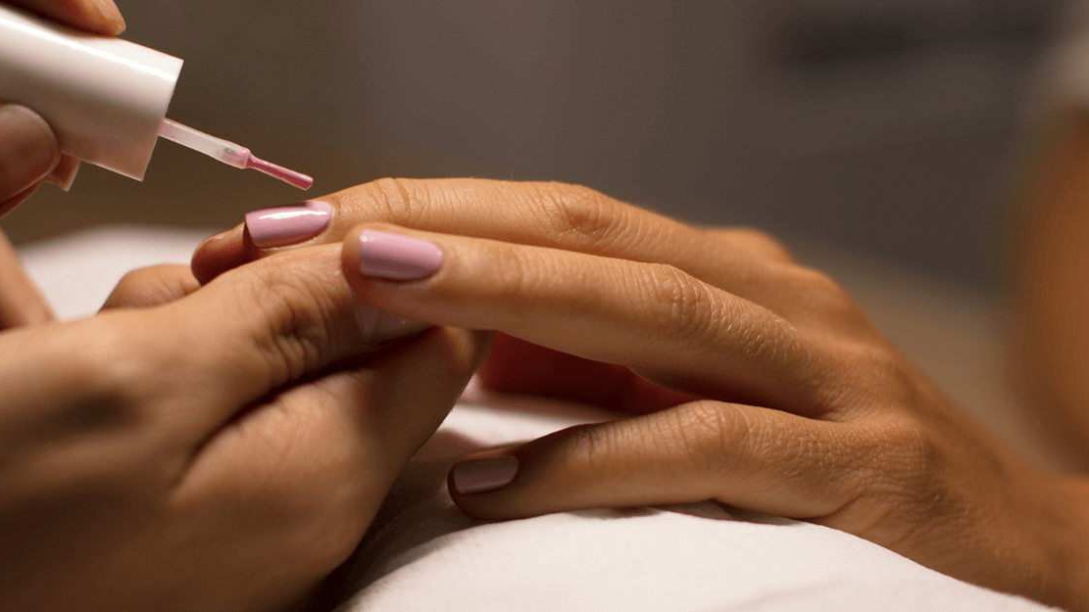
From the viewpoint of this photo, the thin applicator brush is 7.4 in away.
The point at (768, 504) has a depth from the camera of 7.5 in.
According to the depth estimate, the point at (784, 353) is 7.9 in from the camera.
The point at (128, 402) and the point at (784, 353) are 4.5 in apart.
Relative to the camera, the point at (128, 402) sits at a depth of 5.5 in.
